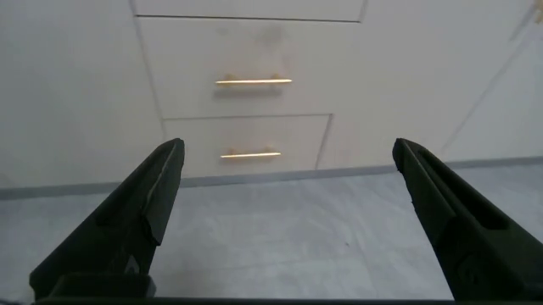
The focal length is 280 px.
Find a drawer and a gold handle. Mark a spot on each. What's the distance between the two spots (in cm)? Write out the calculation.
Drawer: at (200, 50), depth ≈ 52.5 cm
Gold handle: at (231, 80), depth ≈ 58.3 cm
Difference across the image ≈ 6.6 cm
Depth difference = 58.3 − 52.5 = 5.8 cm
Straight-line distance = √(difference across the image² + depth difference²) = √(6.6² + 5.8²) = 8.8 cm
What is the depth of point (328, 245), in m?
0.731
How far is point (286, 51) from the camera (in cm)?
55.2
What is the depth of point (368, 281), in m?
0.674
